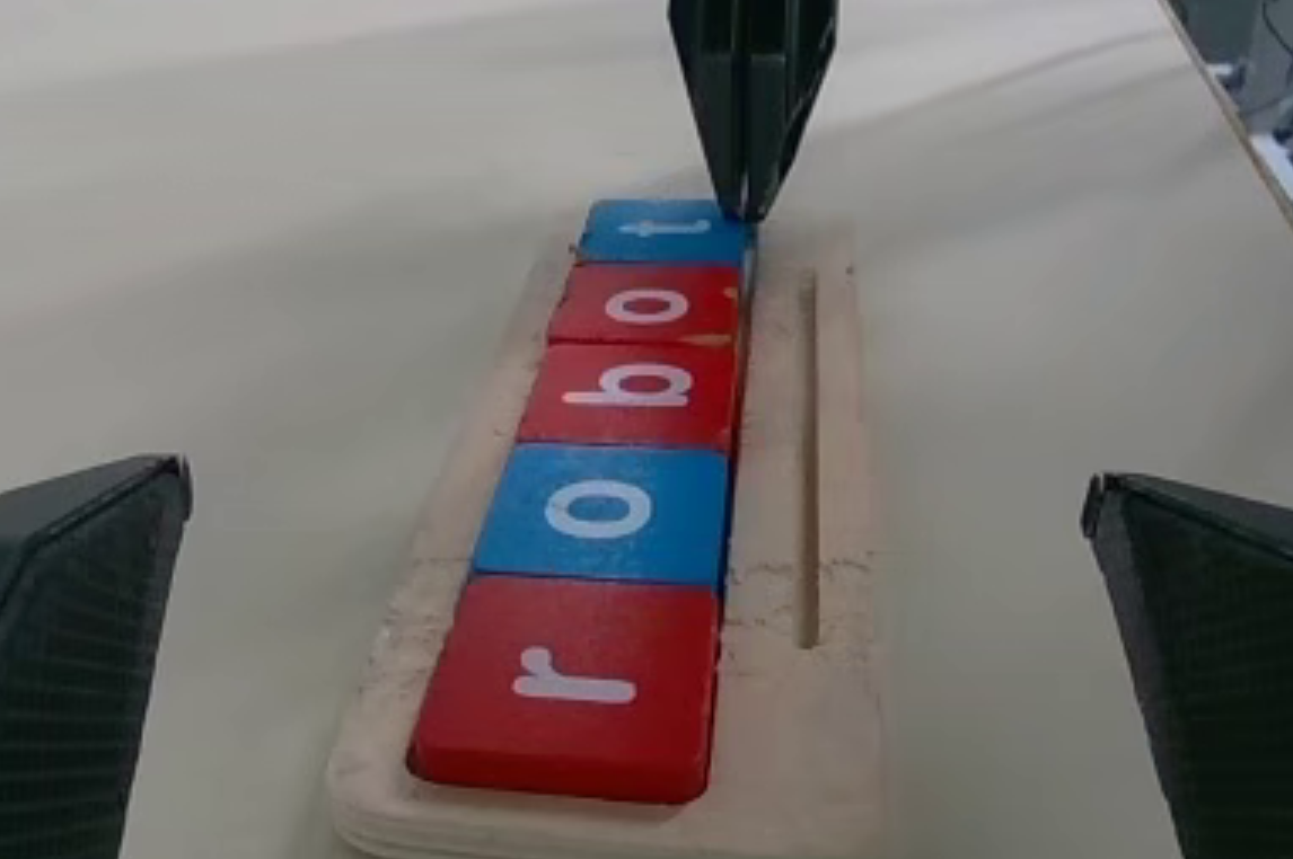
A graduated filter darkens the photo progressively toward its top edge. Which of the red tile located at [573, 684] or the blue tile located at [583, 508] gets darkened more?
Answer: the blue tile
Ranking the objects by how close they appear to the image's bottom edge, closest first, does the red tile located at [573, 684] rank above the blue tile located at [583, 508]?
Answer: yes
